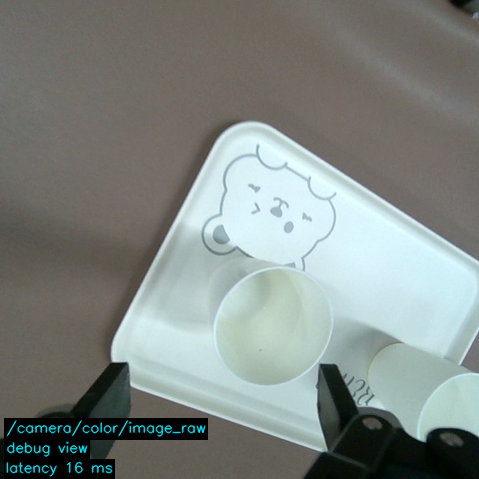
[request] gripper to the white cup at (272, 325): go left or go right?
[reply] Right.
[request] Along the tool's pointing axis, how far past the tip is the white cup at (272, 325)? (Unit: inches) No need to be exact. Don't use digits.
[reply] Six inches.
